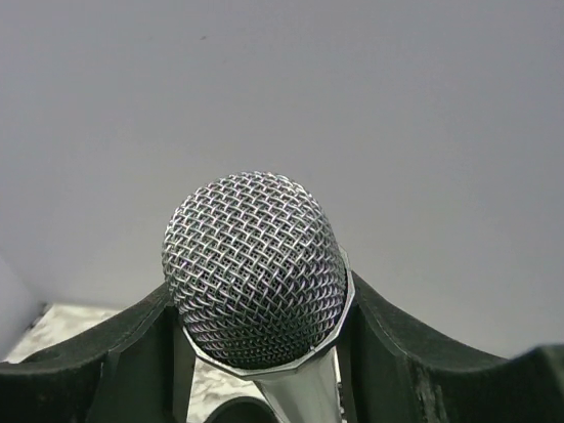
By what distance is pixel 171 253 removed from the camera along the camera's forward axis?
96 millimetres

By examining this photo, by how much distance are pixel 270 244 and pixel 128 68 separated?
1.460 feet

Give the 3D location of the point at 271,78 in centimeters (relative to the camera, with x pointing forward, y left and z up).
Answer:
(42.2, 1.1, 13.8)

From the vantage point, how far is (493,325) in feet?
1.817

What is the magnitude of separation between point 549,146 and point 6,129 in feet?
2.233

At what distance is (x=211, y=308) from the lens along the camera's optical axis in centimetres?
9.0

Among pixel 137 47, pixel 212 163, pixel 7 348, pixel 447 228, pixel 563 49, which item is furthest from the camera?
pixel 7 348

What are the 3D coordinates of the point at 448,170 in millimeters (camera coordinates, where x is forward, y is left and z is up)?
(430, -179, 44)

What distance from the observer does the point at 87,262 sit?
2.423 feet

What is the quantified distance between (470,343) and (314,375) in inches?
22.34

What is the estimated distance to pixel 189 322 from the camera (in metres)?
0.097

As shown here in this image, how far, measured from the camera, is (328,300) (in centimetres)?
9.5

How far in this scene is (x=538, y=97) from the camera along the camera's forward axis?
0.362 m

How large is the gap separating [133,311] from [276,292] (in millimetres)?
40

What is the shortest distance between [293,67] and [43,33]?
0.965 feet

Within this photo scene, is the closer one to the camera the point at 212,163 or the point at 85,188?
the point at 212,163

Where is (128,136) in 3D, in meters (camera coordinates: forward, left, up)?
(0.524, 0.199, 0.097)

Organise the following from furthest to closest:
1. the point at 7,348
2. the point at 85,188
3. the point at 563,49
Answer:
the point at 7,348, the point at 85,188, the point at 563,49

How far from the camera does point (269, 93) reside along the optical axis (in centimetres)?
43.4

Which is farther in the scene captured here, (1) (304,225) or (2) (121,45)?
(2) (121,45)

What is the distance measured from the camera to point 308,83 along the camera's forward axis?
414 mm

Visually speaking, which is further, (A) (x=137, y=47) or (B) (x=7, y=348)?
(B) (x=7, y=348)

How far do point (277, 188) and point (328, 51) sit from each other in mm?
333
